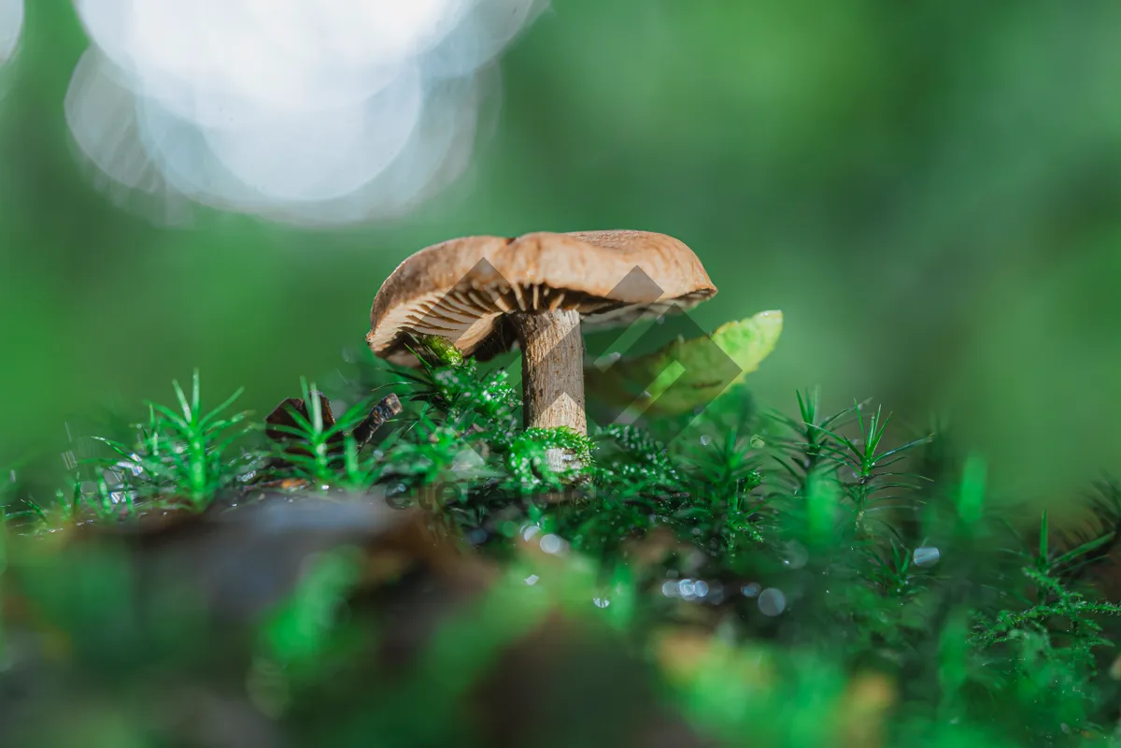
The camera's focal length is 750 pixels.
Looking at the picture, what's the actual width of the mushroom stem, in inches?
Roughly 0.3 in.
Say the depth of the green leaf. Report lengths in inches.
Roughly 3.4 in.
From end to end, how long is the mushroom located at x=534, y=305, in inches?
Roughly 1.4 in.
